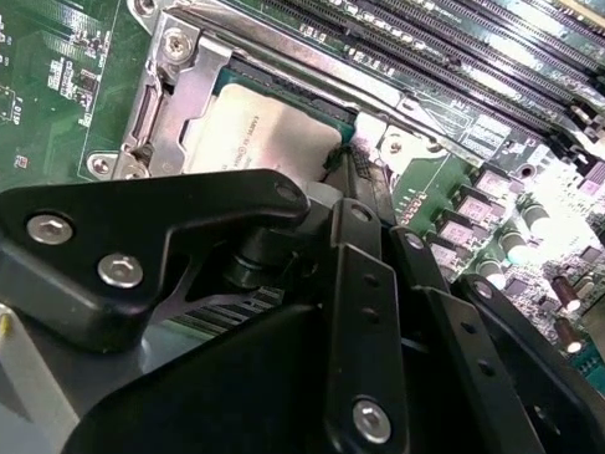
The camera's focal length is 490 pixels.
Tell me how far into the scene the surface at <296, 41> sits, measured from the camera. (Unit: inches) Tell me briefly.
The surface at <296, 41> appears at a camera distance of 5.4 in.
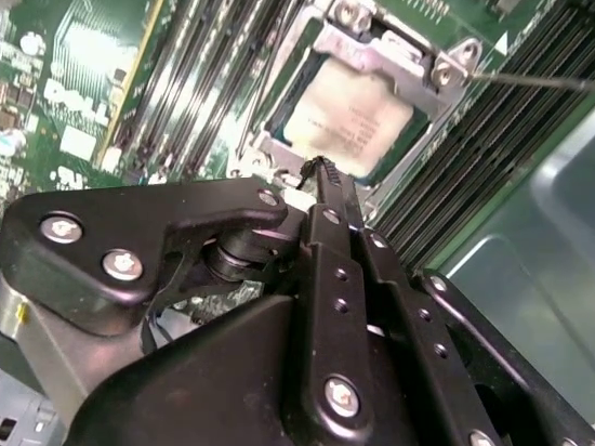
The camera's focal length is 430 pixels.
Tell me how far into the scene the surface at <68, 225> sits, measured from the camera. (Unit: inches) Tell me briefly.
The surface at <68, 225> appears at a camera distance of 2.9 in.
